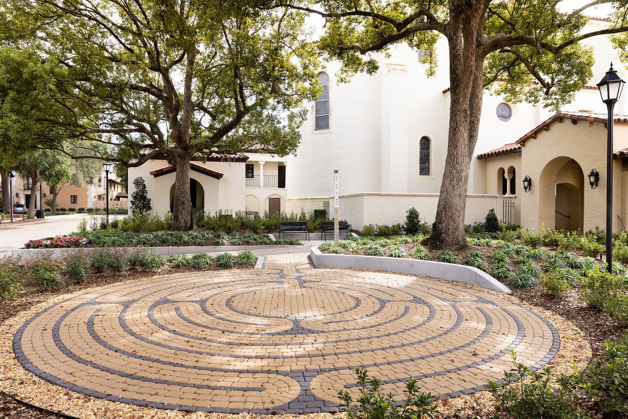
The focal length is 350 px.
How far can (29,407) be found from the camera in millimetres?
3164

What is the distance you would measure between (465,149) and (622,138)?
267 inches

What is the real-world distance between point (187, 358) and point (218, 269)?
6.44 m

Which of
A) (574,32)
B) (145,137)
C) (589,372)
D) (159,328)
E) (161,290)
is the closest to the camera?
(589,372)

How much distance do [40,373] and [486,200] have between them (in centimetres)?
1946

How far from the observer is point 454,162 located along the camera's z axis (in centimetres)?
1085

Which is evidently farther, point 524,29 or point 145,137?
point 145,137

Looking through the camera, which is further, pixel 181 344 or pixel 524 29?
pixel 524 29

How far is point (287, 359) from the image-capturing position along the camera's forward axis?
165 inches

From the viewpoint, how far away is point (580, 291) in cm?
673

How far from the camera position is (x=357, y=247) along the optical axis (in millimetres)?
11812

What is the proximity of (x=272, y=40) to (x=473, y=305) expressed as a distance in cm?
1174

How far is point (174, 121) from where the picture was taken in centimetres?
1579

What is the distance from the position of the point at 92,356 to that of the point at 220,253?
27.2 feet

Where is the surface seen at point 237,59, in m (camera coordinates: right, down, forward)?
(-2.86, -5.61, 13.11)

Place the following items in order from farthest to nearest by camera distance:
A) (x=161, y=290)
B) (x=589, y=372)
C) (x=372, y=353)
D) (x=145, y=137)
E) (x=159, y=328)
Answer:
(x=145, y=137)
(x=161, y=290)
(x=159, y=328)
(x=372, y=353)
(x=589, y=372)

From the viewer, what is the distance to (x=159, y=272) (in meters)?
9.97

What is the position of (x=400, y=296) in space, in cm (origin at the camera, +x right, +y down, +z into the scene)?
(182, 182, 732)

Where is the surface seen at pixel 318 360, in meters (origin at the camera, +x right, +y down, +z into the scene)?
(0.06, 1.80, 4.17)

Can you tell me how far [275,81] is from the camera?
46.5 ft

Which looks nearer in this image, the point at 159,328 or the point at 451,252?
the point at 159,328

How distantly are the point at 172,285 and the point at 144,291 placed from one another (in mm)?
703

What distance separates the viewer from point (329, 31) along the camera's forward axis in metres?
13.5
